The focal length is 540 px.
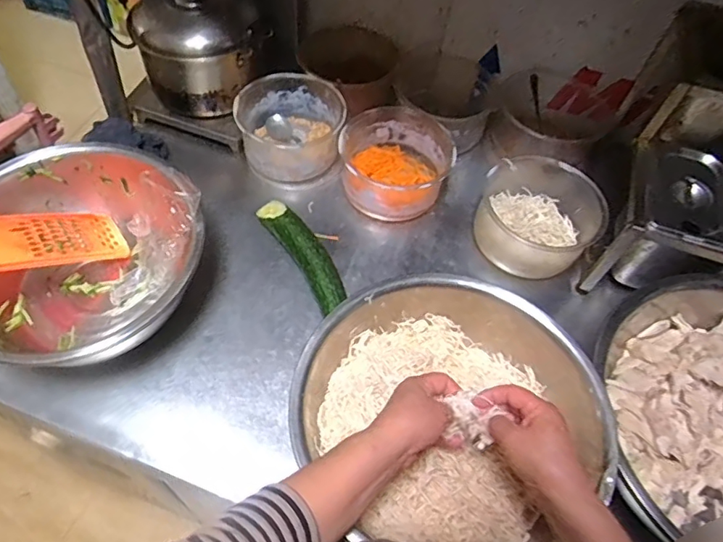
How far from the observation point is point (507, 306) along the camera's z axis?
655 mm

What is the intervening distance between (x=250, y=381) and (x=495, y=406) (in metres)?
0.317

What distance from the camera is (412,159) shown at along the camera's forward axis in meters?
0.932

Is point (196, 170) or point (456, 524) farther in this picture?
point (196, 170)

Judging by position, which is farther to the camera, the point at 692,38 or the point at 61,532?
the point at 61,532

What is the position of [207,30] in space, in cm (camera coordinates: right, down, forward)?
(-25.0, -38.9, 84.8)

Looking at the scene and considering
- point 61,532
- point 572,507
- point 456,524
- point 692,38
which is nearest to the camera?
point 572,507

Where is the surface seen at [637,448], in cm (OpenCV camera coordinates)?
(33.5, 21.6, 67.7)

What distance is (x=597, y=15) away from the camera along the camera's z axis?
85.4 centimetres

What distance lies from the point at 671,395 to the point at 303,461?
454 millimetres

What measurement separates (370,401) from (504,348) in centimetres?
18.9

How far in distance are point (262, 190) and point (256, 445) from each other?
1.438ft

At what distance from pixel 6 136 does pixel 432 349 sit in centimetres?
83.7

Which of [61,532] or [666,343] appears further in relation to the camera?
[61,532]

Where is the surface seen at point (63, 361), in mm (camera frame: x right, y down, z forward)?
(-351, 106, 609)

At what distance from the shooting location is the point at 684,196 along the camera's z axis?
75.0cm

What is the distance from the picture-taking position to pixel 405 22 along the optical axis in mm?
977

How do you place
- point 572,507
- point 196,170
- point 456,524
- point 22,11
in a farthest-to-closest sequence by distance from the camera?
point 22,11 → point 196,170 → point 456,524 → point 572,507

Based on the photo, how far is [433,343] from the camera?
70.2 centimetres

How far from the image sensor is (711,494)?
665 mm

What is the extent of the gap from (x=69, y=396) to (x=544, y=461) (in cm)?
55.9

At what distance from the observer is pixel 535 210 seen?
881mm

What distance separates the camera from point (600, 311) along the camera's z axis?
0.838m
